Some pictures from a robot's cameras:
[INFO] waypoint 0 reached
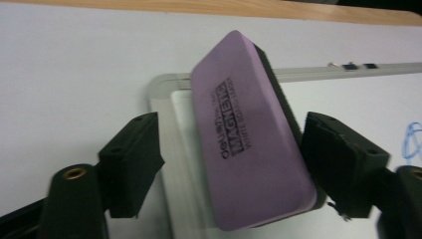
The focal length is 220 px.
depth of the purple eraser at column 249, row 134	9.9 centimeters
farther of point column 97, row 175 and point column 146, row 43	Point column 146, row 43
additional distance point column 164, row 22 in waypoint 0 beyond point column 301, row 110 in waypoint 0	5.0 centimeters
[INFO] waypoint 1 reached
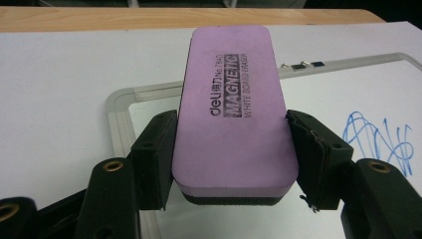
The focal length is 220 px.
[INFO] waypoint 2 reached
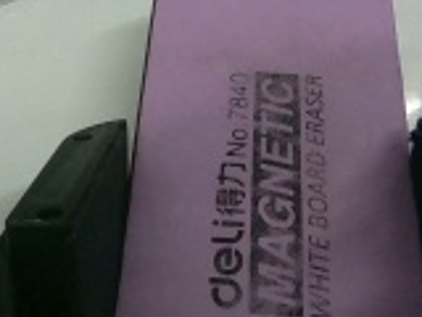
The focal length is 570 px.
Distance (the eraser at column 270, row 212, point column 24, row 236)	3.5 centimeters
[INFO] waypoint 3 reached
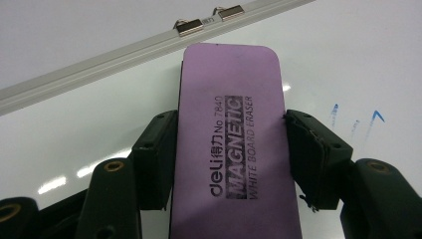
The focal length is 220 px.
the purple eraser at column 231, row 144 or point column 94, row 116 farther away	Point column 94, row 116
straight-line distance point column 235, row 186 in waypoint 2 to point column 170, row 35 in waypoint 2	2.9 centimeters
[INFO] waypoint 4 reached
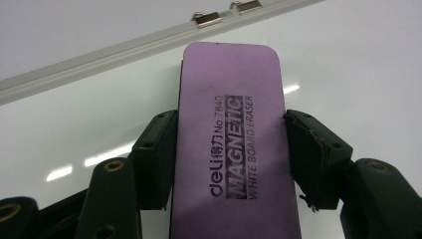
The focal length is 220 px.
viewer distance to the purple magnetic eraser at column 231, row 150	8.3 centimeters
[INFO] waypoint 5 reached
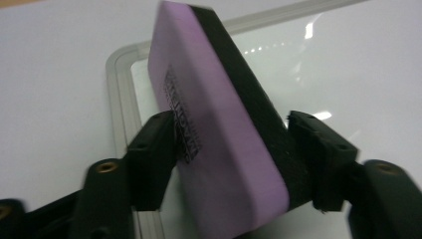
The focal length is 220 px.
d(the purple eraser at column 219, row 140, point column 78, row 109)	12.5 centimeters
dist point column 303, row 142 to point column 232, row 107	3.2 centimeters
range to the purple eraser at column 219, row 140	7.8 centimeters
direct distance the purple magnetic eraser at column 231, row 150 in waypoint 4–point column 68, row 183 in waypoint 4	9.2 centimeters
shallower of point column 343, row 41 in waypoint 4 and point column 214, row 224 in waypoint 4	Point column 214, row 224 in waypoint 4
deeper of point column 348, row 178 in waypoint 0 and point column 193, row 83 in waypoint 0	Point column 193, row 83 in waypoint 0
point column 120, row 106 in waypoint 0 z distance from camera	16.2 centimeters
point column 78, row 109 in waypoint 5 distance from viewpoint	15.4 centimeters
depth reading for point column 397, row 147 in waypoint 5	11.9 centimeters
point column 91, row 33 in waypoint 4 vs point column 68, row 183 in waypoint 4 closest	Point column 68, row 183 in waypoint 4
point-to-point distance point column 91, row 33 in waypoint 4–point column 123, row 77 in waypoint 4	5.8 centimeters
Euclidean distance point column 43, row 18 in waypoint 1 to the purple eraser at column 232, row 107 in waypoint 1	31.6 centimeters
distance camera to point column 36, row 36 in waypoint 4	16.2 centimeters
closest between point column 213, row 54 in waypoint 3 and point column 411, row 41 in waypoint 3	Point column 213, row 54 in waypoint 3
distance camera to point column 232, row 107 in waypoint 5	8.2 centimeters
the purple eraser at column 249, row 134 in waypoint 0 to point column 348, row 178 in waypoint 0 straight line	4.2 centimeters
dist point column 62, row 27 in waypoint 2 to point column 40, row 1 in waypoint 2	1.1 centimeters
